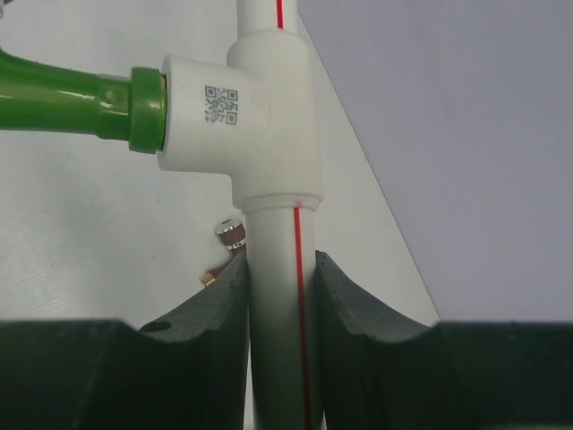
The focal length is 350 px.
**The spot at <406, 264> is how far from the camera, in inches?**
I'd estimate 27.5 in.

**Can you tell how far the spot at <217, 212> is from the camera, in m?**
Maybe 0.514 m.

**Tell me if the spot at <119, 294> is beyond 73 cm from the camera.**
nope

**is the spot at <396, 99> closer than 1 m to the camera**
yep

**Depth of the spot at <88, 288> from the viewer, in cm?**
I'd estimate 41.5 cm.

